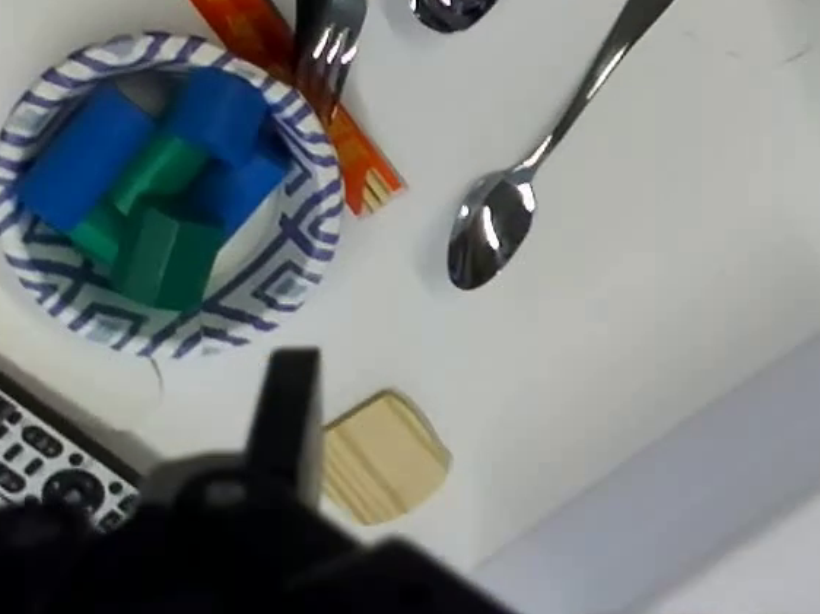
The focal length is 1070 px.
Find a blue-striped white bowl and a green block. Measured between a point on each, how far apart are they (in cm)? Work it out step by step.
Blue-striped white bowl: pixel (272, 283), depth ≈ 50.0 cm
Green block: pixel (168, 254), depth ≈ 45.3 cm
Difference across the image ≈ 4.0 cm
Depth difference = 50.0 − 45.3 = 4.7 cm
Straight-line distance = √(difference across the image² + depth difference²) = √(4.0² + 4.7²) = 6.2 cm
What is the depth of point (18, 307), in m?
0.52
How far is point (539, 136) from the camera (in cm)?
51.9
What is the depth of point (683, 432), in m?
0.60
